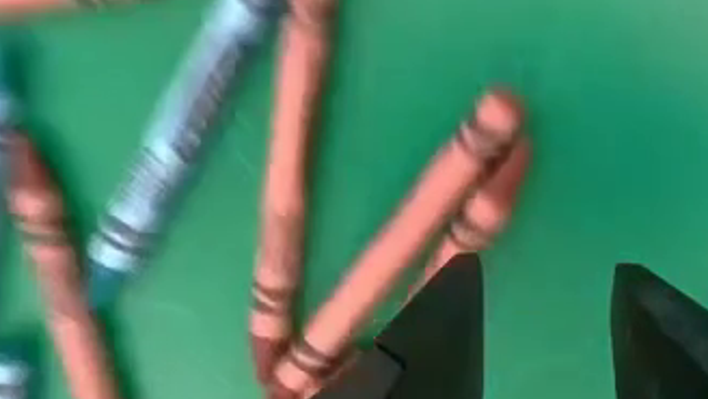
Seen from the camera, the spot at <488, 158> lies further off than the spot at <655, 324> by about 58 mm.
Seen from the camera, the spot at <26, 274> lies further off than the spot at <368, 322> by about 25 mm.
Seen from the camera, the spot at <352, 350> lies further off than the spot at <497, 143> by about 24 mm.
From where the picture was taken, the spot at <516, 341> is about 144 mm away.
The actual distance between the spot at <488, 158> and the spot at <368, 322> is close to 46 mm.
